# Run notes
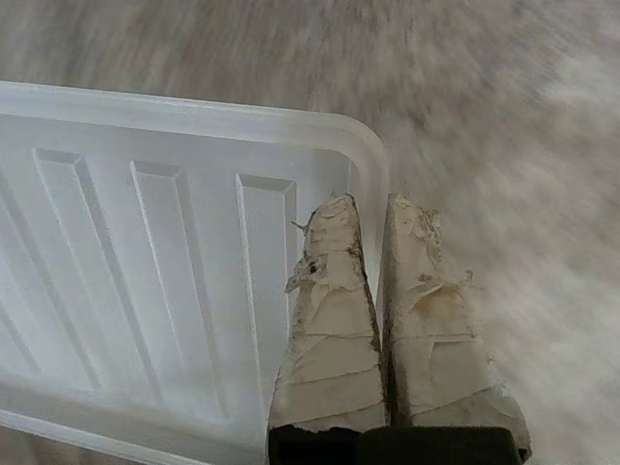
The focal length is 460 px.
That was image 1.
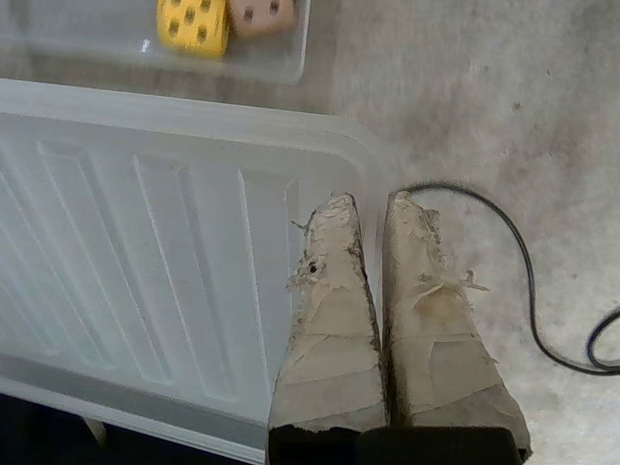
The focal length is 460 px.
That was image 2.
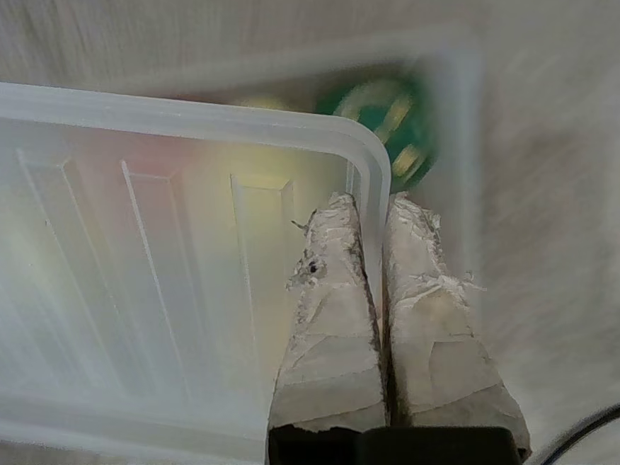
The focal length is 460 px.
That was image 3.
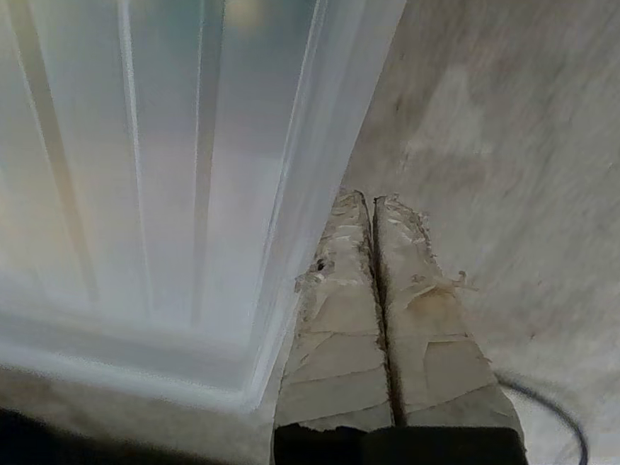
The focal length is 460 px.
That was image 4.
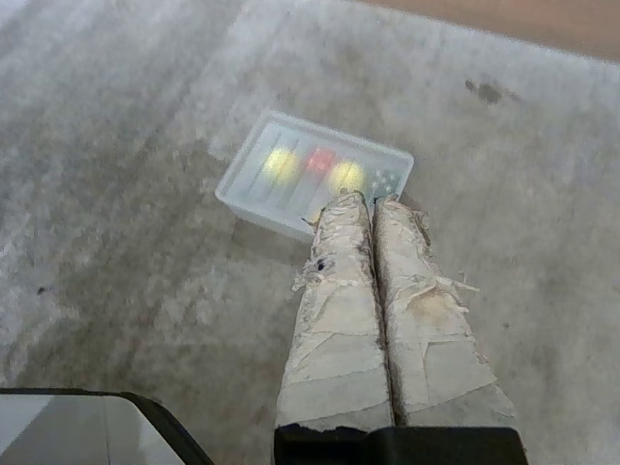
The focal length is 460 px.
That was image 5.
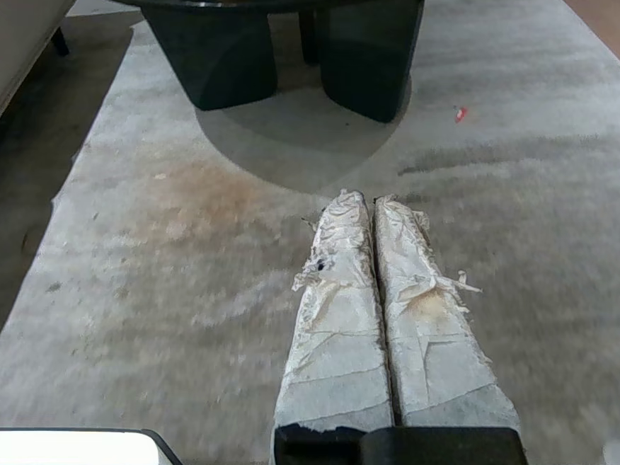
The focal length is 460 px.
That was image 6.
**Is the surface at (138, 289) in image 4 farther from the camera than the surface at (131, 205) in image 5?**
No.

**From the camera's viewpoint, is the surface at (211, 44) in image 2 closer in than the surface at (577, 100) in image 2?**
Yes.

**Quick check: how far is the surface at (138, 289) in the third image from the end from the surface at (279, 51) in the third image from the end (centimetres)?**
15.6

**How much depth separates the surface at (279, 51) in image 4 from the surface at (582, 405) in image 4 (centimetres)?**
15.6

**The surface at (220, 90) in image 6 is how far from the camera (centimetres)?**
120.5

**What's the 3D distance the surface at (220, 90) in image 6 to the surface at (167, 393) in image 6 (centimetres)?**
78.6

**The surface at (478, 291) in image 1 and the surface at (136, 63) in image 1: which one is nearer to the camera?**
surface at (136, 63) in image 1

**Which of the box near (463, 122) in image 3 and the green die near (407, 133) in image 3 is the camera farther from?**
box

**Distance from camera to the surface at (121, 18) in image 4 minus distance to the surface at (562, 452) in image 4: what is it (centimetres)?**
-21.6

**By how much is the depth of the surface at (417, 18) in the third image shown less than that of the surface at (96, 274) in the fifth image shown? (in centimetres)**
52.1

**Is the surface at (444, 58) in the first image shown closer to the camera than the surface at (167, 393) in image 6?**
Yes.

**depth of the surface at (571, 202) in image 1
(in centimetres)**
29.9

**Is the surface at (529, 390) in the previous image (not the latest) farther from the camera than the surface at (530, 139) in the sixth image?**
No.

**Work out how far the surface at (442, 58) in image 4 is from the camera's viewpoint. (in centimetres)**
14.0

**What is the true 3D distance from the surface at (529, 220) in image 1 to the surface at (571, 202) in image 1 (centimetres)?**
3.0

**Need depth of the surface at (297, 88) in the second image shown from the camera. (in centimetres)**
42.2

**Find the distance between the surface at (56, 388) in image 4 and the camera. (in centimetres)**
36.3

